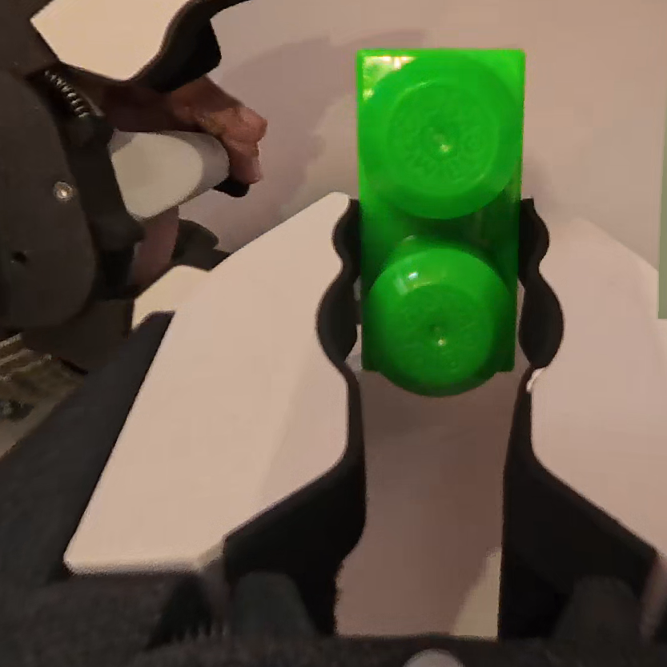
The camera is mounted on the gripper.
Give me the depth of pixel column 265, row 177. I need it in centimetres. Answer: 35.1
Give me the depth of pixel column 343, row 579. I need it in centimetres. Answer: 33.4
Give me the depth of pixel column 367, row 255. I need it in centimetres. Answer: 12.4
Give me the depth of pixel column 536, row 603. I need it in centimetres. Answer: 29.4
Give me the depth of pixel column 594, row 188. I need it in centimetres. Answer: 28.1
